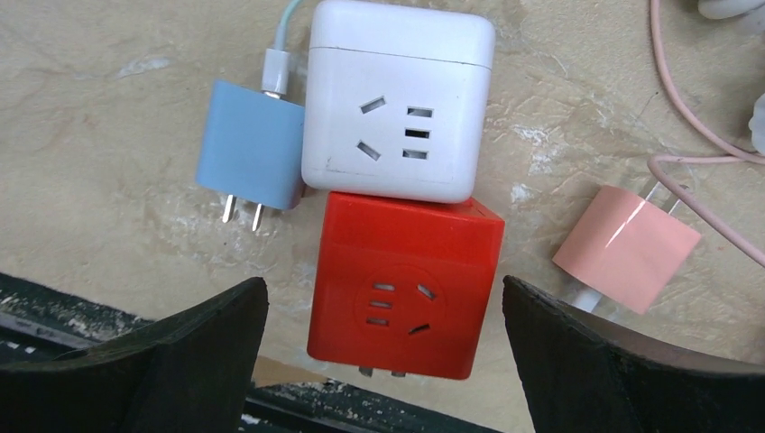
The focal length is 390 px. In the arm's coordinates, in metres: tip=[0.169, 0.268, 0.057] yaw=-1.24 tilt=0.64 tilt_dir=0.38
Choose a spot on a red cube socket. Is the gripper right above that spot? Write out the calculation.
Red cube socket: at (407, 252)
Where the gripper would land: (384, 291)
Offset right in the picture ~ 0.008 m
Offset up in the picture ~ 0.020 m
Picture right, in the arm's axes = (cos(yaw), sin(yaw)) = (cos(-1.24), sin(-1.24)) = (0.325, -0.946)
Picture up, in the arm's axes = (-sin(yaw), cos(yaw)) = (0.946, 0.325)
Move = offset right * picture right + offset up * picture up = 0.008 * (0.325, -0.946) + 0.020 * (0.946, 0.325) = (0.022, -0.001) m
Target = tip + move = (0.169, 0.268) + (0.022, -0.001) = (0.191, 0.267) m
Length of the move = sqrt(0.022**2 + (-0.001)**2) = 0.022 m
Lined up (within 0.02 m)? 0.022 >= 0.02, so no
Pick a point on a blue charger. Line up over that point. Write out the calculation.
Blue charger: at (248, 167)
Where the gripper would land: (384, 291)
Offset right in the picture ~ -0.054 m
Offset up in the picture ~ 0.046 m
Picture right, in the arm's axes = (cos(yaw), sin(yaw)) = (cos(-1.24), sin(-1.24)) = (0.325, -0.946)
Picture up, in the arm's axes = (-sin(yaw), cos(yaw)) = (0.946, 0.325)
Move = offset right * picture right + offset up * picture up = -0.054 * (0.325, -0.946) + 0.046 * (0.946, 0.325) = (0.026, 0.066) m
Target = tip + move = (0.169, 0.268) + (0.026, 0.066) = (0.195, 0.334) m
Length of the move = sqrt(0.026**2 + 0.066**2) = 0.071 m
Lined up already (within 0.02 m)? 0.071 >= 0.02, so no
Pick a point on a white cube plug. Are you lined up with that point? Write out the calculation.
White cube plug: at (400, 58)
Where the gripper would land: (384, 291)
Offset right in the picture ~ 0.005 m
Offset up in the picture ~ 0.079 m
Picture right, in the arm's axes = (cos(yaw), sin(yaw)) = (cos(-1.24), sin(-1.24)) = (0.325, -0.946)
Picture up, in the arm's axes = (-sin(yaw), cos(yaw)) = (0.946, 0.325)
Move = offset right * picture right + offset up * picture up = 0.005 * (0.325, -0.946) + 0.079 * (0.946, 0.325) = (0.076, 0.021) m
Target = tip + move = (0.169, 0.268) + (0.076, 0.021) = (0.245, 0.289) m
Length of the move = sqrt(0.076**2 + 0.021**2) = 0.079 m
Lined up (within 0.02 m)? 0.079 >= 0.02, so no
